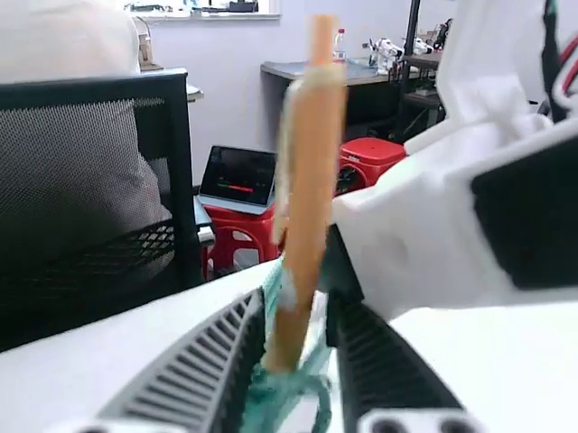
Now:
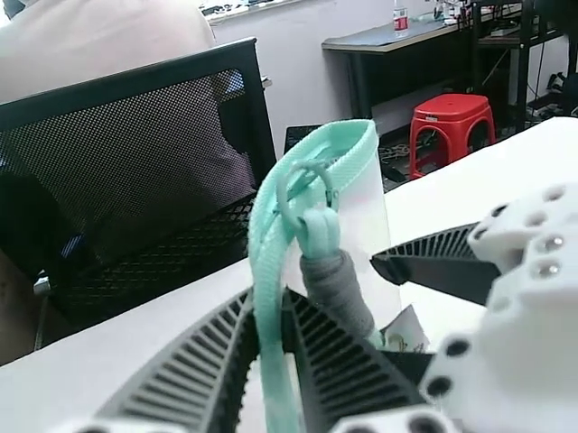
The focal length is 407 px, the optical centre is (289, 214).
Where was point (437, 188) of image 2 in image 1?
hidden
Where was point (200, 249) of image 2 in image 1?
[97, 278]
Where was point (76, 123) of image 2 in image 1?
out of view
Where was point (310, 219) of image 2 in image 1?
out of view
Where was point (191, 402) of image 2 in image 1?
on the gripper
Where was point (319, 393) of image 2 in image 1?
on the gripper
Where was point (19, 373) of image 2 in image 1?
out of view
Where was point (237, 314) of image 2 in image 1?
on the gripper
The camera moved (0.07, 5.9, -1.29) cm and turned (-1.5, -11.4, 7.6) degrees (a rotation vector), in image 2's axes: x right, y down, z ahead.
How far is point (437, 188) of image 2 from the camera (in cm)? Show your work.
In image 1: hidden, so can't triangulate
Estimated depth ≈ 46.9 cm
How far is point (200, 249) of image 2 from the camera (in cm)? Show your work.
In image 1: (97, 278)
Lens distortion: small
Without the rotation = (97, 278) rotated by (1.5, 11.4, -7.6) degrees = (197, 281)
Parallax in y = 281 − 249 = 32 px
Pixels from centre = 281 − 214 = 67 px
Depth = (focal length × move down − pixels from centre × move ahead) ÷ parallax = (407 × 5.9 − 67 × (-1.29)) ÷ 32 = (2401.3 − (-86.43)) ÷ 32 = 2487.73 ÷ 32 = 77.7 cm
